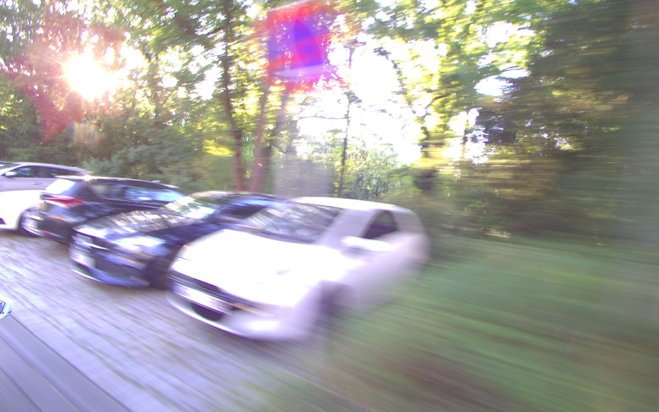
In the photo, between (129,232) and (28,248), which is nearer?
(129,232)

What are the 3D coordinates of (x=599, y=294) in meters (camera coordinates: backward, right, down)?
(-1.57, 1.25, 0.35)

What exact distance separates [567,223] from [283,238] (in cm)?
378

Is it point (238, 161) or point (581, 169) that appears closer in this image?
point (581, 169)

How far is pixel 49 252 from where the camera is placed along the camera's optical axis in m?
6.54

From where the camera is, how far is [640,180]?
2430 millimetres

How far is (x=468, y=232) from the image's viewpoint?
21.5ft

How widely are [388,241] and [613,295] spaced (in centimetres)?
318

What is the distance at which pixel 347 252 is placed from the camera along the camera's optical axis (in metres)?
3.87

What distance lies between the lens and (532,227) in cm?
618

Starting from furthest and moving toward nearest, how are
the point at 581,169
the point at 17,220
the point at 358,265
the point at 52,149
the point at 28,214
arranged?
1. the point at 52,149
2. the point at 17,220
3. the point at 28,214
4. the point at 581,169
5. the point at 358,265

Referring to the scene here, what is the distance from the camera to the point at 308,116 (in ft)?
7.34

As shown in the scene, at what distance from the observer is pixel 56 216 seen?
19.2 ft

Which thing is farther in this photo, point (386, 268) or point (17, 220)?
point (17, 220)

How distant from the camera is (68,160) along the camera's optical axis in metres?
20.6

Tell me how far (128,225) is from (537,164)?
6.88 meters

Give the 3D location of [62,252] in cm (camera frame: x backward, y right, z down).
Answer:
(-665, -526, 70)

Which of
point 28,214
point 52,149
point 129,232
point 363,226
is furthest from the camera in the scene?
point 52,149

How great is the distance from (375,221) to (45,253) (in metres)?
6.29

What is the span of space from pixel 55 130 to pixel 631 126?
27321mm

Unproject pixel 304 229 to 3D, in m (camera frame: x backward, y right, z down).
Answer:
(-2.19, -0.17, 0.09)

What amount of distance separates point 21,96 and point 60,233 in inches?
723

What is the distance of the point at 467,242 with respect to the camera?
6781 millimetres
